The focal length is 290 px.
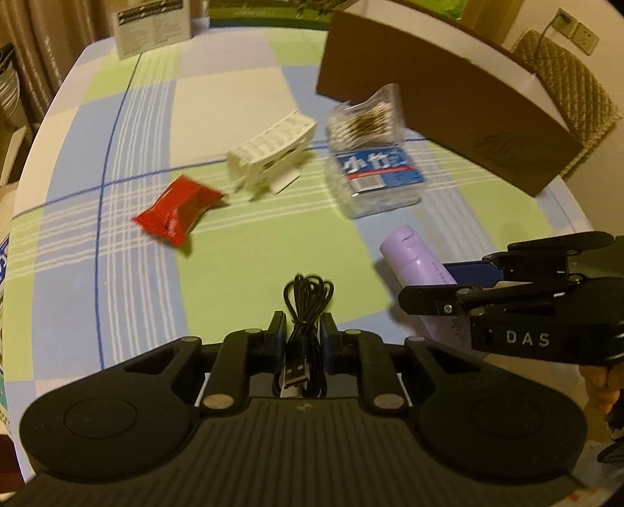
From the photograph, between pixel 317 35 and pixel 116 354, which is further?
pixel 317 35

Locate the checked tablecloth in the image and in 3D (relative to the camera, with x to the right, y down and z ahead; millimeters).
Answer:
(254,97), at (-62, -182, 313)

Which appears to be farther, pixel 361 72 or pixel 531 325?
pixel 361 72

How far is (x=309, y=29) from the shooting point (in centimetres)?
44.9

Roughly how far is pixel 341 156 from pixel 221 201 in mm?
112

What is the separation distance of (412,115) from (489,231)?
6.44 inches

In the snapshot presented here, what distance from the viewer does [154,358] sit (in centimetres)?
8.0

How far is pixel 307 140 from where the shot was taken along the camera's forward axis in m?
0.256

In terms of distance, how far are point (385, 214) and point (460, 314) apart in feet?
0.458

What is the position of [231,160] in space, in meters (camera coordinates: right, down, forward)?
(-0.058, -0.069, 0.215)

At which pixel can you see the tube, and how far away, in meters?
(419, 261), 0.178 meters

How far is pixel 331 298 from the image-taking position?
205mm

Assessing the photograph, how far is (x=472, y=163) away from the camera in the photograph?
324mm

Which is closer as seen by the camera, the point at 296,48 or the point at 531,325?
the point at 531,325

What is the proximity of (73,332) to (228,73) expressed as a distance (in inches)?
14.02

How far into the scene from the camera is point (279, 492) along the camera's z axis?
3.6 centimetres

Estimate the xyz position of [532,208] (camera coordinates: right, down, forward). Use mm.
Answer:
(310, -55, 307)

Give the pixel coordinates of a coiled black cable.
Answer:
[307,307]

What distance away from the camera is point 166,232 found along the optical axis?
19.6 cm

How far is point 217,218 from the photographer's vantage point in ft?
0.760
